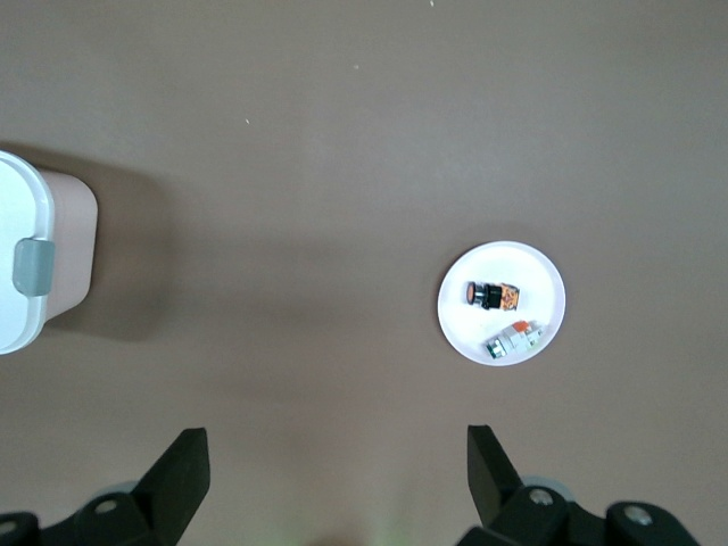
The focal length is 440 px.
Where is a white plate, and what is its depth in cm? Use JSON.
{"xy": [509, 262], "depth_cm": 63.2}
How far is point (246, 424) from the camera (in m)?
0.69
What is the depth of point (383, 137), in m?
0.61
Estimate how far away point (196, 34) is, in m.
0.59
